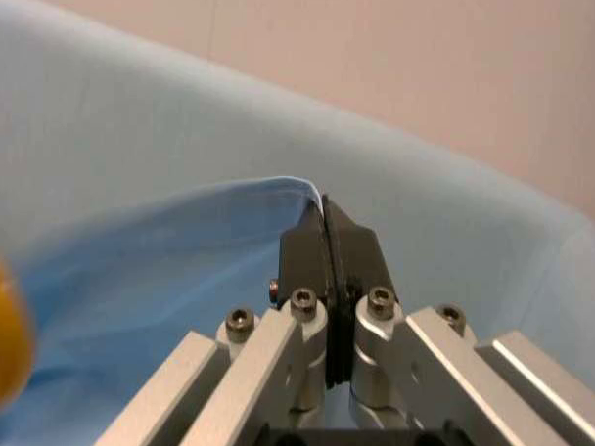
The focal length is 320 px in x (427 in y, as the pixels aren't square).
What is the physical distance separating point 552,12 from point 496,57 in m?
0.075

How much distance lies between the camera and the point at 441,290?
45.0cm

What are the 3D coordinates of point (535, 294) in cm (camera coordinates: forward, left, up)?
(43.4, -32.4, -7.3)

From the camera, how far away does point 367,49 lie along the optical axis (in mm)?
495

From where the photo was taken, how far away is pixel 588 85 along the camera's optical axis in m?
0.441

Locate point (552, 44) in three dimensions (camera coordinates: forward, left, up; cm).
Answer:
(44.3, -35.3, 18.5)

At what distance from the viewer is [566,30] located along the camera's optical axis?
438mm

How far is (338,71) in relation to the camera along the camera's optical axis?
511 millimetres

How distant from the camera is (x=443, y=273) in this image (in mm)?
447

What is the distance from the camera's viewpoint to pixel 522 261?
0.441 m

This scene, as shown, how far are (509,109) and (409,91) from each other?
0.141 meters

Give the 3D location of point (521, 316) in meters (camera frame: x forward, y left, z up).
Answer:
(0.435, -0.305, -0.096)

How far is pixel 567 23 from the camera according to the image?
43.6cm

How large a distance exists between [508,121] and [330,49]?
27.6cm

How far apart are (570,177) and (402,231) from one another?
0.828ft

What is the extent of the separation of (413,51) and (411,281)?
0.846 ft

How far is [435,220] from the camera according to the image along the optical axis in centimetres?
45.1

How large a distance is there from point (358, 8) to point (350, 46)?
4.2 centimetres
